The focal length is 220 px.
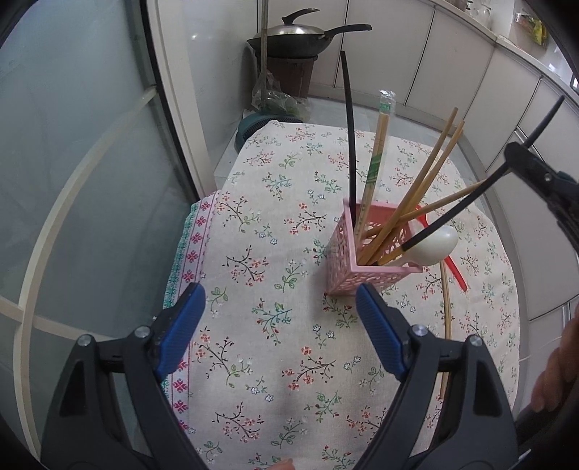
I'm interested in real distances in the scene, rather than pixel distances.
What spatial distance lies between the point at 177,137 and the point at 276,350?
0.965 feet

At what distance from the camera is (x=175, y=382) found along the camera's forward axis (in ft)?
0.629

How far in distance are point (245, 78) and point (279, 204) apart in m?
0.767

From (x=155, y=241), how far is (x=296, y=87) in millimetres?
803

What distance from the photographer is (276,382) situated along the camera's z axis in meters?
0.203

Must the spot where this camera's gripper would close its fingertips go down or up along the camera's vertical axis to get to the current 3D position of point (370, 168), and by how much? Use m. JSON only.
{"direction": "up", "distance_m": 0.091}

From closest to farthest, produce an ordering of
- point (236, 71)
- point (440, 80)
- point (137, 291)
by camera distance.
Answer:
point (137, 291)
point (236, 71)
point (440, 80)

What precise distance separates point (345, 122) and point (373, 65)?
0.349m

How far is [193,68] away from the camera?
1.331ft

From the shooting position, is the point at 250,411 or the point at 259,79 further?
the point at 259,79

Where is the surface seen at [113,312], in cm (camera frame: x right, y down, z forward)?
(-18.9, 9.8, 18.8)

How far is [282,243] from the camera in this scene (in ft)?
0.971

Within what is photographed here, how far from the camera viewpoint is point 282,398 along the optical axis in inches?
7.59

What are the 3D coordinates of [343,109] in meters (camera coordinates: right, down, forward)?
(0.322, -0.595, 0.982)

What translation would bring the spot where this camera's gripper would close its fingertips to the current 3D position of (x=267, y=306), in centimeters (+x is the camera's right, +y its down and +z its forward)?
(-1.3, 5.9, 12.1)

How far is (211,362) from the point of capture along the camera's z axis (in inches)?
8.30

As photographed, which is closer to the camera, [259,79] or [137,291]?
[137,291]

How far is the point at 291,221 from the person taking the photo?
0.314 meters

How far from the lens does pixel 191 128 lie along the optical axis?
0.970 ft

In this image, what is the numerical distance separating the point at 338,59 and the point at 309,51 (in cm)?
31.3

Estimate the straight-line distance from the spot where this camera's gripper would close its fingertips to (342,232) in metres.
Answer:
0.113

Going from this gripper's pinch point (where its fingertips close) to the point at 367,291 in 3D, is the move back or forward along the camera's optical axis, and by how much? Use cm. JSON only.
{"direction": "back", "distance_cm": 3.2}

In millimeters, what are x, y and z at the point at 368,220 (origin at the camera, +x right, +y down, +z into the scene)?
(96, -8, 229)

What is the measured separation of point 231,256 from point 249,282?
4.4 cm

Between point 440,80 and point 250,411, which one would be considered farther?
point 440,80

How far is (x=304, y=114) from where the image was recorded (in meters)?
0.803

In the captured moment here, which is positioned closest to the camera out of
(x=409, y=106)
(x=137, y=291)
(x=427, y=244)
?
(x=427, y=244)
